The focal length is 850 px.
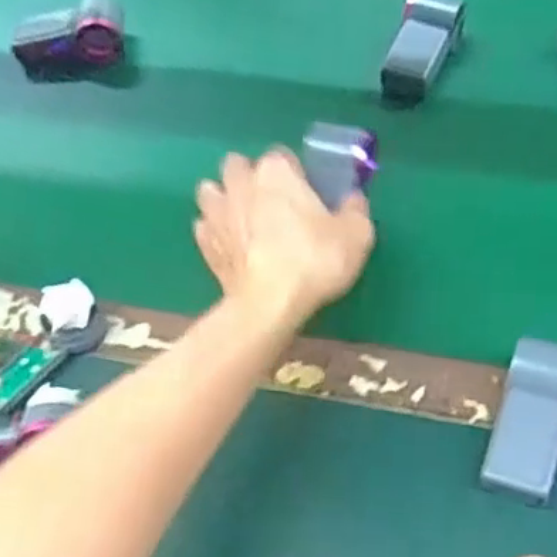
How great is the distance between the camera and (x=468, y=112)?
2.226 ft

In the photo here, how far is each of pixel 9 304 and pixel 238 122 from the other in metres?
0.252

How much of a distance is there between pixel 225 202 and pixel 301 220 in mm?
65

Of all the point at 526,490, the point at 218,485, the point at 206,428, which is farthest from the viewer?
the point at 218,485

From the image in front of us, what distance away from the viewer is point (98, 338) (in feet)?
1.834

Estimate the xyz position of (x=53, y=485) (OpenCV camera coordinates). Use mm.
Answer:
(-91, 84, 345)

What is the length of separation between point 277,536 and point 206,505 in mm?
44

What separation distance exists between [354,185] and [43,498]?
30.1 centimetres

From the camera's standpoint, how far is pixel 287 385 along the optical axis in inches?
20.50

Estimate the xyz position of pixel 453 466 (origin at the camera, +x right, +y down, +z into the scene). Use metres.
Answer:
(0.103, 0.110, 0.484)

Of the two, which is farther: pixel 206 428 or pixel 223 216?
pixel 223 216

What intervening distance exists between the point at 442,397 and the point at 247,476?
12.6 centimetres

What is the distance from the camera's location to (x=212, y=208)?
0.536 meters

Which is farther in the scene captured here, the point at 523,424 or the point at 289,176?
the point at 289,176

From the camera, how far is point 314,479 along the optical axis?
489 mm

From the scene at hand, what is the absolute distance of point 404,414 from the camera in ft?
1.649

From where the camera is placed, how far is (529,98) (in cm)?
67.1

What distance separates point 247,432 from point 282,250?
114 mm

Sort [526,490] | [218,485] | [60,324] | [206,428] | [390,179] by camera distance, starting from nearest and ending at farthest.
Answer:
1. [206,428]
2. [526,490]
3. [218,485]
4. [60,324]
5. [390,179]

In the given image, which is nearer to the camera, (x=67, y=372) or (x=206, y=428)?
(x=206, y=428)

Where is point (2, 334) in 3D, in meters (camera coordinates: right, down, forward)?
(-0.179, 0.037, 0.564)

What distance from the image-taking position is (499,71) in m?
0.689

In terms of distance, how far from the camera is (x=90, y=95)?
29.34 inches
